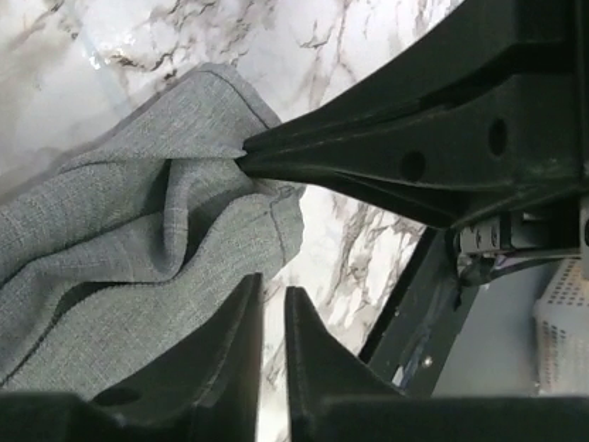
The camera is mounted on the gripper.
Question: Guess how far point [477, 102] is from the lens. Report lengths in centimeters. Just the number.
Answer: 12

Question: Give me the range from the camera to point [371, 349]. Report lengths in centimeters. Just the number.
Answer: 39

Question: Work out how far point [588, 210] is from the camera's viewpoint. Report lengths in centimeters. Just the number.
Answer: 12

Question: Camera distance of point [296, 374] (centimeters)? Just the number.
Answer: 8

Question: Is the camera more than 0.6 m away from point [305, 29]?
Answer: no

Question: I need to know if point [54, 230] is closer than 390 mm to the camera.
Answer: yes

